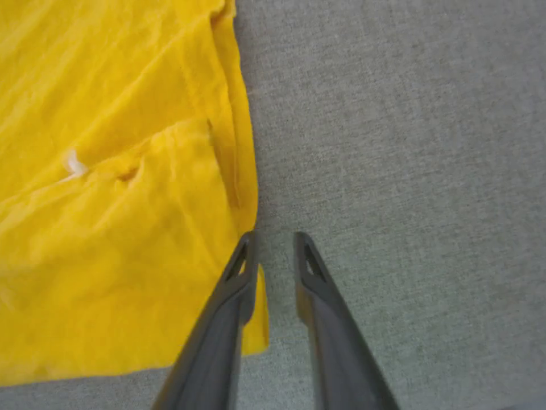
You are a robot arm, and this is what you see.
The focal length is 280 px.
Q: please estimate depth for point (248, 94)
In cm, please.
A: 12.3 cm
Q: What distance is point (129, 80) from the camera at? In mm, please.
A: 120 mm
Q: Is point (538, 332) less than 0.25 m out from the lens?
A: yes
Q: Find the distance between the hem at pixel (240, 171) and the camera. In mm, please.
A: 116 mm
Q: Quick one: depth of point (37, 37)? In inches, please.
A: 5.1 in
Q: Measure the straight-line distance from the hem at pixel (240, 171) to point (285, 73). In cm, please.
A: 4.9 cm
